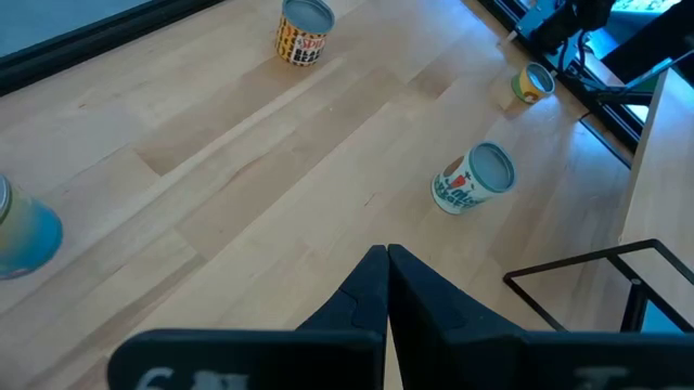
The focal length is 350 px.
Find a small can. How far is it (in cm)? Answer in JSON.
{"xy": [478, 177], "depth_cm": 39.9}
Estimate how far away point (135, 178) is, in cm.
33.8
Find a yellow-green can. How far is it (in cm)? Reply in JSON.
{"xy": [307, 22], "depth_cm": 41.8}
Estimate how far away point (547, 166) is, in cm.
57.7
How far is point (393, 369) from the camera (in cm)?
36.4
